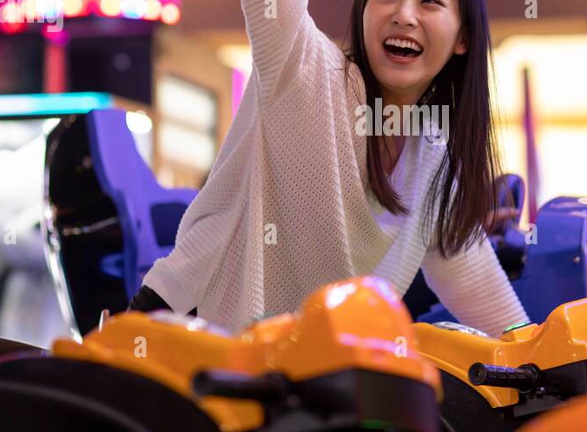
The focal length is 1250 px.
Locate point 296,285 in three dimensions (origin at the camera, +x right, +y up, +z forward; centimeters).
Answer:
(0, -8, 141)

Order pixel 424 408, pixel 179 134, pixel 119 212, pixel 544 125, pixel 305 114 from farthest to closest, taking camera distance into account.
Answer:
pixel 544 125 > pixel 179 134 > pixel 119 212 > pixel 305 114 > pixel 424 408

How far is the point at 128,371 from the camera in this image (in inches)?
33.1

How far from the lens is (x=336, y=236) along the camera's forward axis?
1397 mm

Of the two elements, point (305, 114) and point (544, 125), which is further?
point (544, 125)

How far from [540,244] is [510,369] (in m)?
0.75

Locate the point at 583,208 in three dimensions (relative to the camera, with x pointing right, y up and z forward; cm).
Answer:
(45, 1, 193)

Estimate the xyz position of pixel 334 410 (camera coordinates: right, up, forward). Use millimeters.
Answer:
(27, -125, 808)

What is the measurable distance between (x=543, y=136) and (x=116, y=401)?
5643 millimetres

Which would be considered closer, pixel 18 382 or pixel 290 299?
pixel 18 382

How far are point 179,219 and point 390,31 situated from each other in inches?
25.0

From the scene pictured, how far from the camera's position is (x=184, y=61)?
5.03 metres

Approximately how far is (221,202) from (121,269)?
532mm

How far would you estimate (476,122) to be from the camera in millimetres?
1510

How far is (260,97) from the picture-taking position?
56.1 inches

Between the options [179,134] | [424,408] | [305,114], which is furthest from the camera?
[179,134]

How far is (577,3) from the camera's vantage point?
5286 mm

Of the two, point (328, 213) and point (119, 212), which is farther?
point (119, 212)

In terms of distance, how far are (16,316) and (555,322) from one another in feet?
9.91

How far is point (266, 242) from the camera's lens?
55.2 inches

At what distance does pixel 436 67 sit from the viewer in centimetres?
151

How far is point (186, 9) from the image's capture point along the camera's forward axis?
5638 mm

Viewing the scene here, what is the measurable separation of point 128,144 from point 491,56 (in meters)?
0.66
